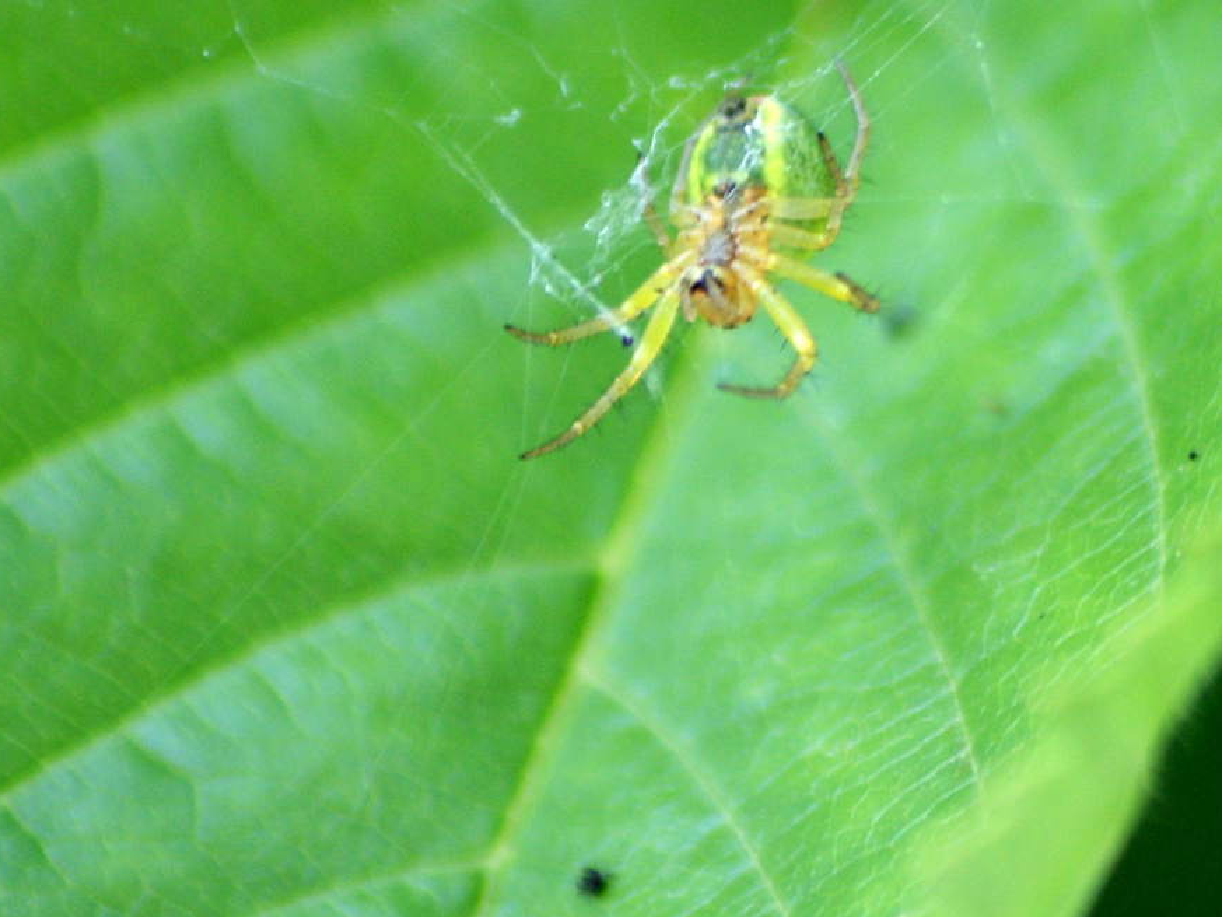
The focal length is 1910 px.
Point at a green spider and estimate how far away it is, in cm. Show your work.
Position in the image: (736, 241)
Edges: (528, 457), (857, 84)
Apparent size = √((857 − 528)² + (457 − 84)²) = 497 px
True size ≈ 1.4 cm
Depth = focal length × true size ÷ apparent size = 1910 × 1.4 ÷ 497 = 5.4 cm
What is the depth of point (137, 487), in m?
0.04
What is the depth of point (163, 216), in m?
0.05
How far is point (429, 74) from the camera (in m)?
0.05
